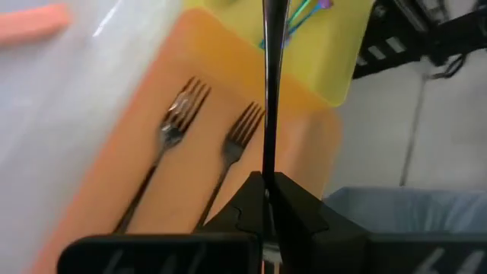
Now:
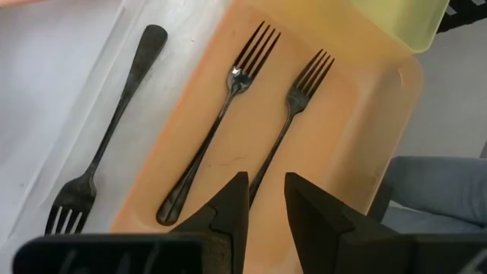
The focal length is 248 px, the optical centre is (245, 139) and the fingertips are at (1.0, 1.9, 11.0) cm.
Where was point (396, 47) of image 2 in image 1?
[317, 101]
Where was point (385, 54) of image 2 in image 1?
[309, 106]
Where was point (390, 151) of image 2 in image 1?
[320, 191]
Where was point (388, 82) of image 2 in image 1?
[314, 129]
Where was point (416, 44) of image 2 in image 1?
[334, 99]
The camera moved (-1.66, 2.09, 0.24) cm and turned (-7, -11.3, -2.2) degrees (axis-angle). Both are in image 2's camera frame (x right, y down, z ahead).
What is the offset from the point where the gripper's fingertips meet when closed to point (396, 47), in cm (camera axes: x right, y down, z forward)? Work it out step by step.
Match in image 1: (317, 101)
Lens distortion: small
Corrected for the turn = (317, 101) rotated by (7, 11.3, 2.2) degrees = (379, 69)
Disparity in y = 69 - 47 = 22 px
Pixels from centre = 69 - 139 = -70 px
Depth = (focal length × move down - pixels from centre × move ahead) / disparity = (248 × 2.09 - (-70) × 0.24) / 22 = (518.32 - (-16.8)) / 22 = 535.12 / 22 = 24.3 cm
Right of the camera ≈ 15.0 cm
Down from the camera ≈ -9.2 cm
From the fingertips = (right, down, depth) - fingertips = (15.0, -9.2, 24.3) - (1.0, 1.9, 11.0) = (14.0, -11.1, 13.3) cm
Between the fingers? no
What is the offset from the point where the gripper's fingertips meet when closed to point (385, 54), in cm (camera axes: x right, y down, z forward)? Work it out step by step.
Match in image 1: (309, 106)
Lens distortion: small, but the point shifts too little to triangulate reliably
Depth by eye ≈ 25.9 cm
Right of the camera ≈ 14.8 cm
Down from the camera ≈ -9.0 cm
From the fingertips = (right, down, depth) - fingertips = (14.8, -9.0, 25.9) - (1.0, 1.9, 11.0) = (13.8, -10.9, 14.9) cm
Between the fingers? no
